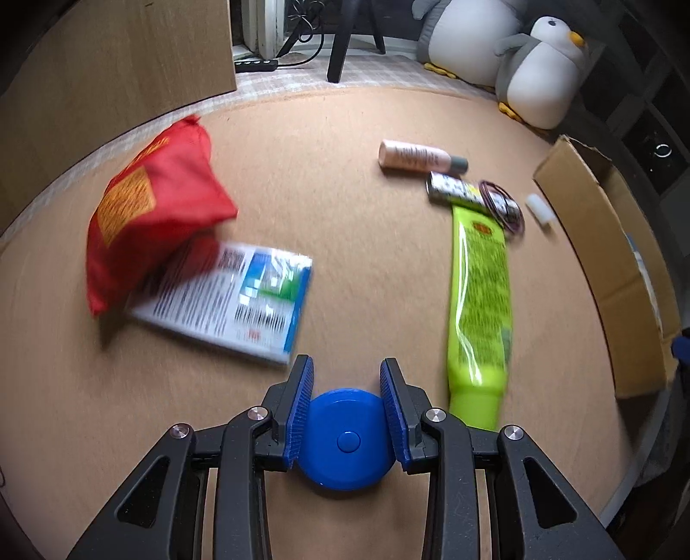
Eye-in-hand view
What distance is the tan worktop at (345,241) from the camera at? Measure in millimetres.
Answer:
155 mm
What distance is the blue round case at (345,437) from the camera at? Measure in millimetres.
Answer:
96 mm
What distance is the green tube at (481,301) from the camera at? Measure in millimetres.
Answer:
137 mm
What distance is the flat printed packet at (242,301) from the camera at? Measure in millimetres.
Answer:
128 mm
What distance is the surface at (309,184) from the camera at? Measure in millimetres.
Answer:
169 mm
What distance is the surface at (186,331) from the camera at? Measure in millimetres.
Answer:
116 mm
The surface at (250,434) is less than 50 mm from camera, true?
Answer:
no
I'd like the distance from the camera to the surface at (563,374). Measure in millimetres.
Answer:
141 mm
